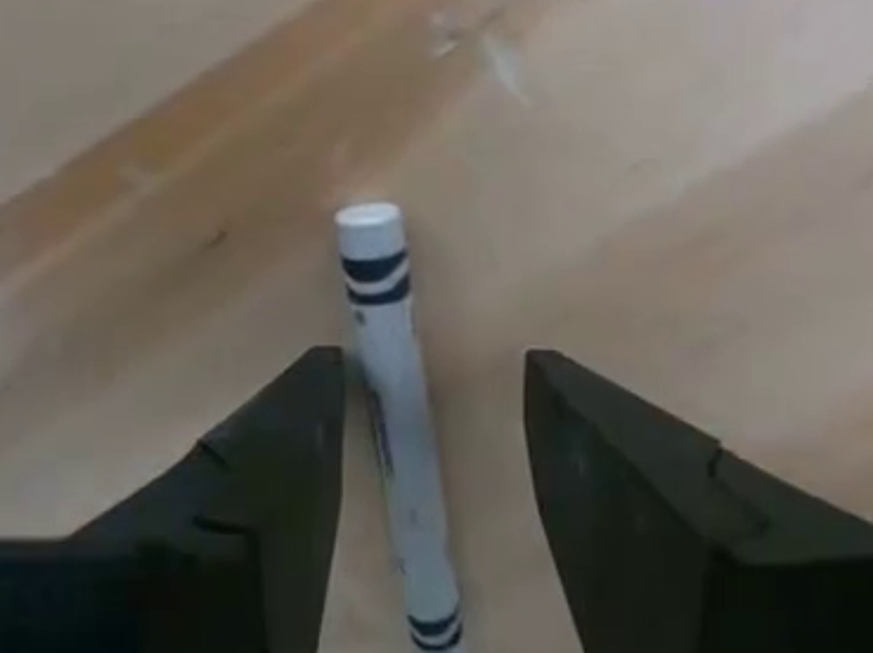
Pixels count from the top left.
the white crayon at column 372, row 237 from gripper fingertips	1.0 in
